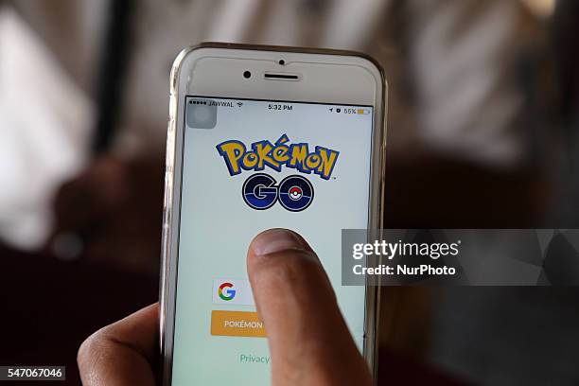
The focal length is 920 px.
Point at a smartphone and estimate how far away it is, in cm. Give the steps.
Position in the image: (259, 185)
Opposite edges: (205, 384), (305, 49)
Apparent size = sqrt((305 - 205)^2 + (384 - 49)^2) = 350 px
Real size ≈ 11.1 cm
Depth = focal length * real size / apparent size = 920 * 11.1 / 350 = 29.2 cm
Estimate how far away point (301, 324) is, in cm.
23.7
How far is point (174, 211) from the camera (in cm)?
29.2
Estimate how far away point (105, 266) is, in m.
0.40
